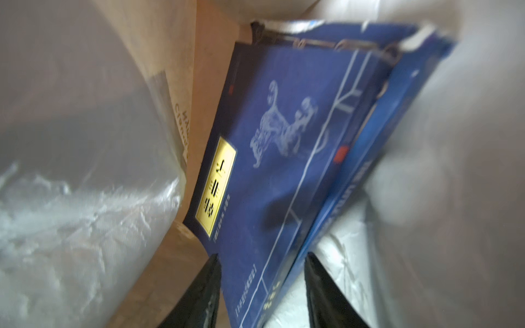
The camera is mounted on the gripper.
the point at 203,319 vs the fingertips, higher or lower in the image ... lower
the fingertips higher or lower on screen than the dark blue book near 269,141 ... lower
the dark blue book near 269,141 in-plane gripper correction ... right 0.00 meters / up 0.05 meters
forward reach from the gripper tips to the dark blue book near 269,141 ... 0.03 meters
